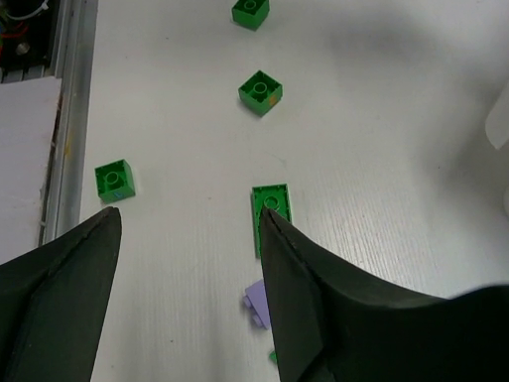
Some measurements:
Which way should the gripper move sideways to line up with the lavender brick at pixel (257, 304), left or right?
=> right
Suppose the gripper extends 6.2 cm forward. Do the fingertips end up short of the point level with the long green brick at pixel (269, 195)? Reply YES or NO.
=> YES
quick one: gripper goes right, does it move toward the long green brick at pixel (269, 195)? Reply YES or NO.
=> YES
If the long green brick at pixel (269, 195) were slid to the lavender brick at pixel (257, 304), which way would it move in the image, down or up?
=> down
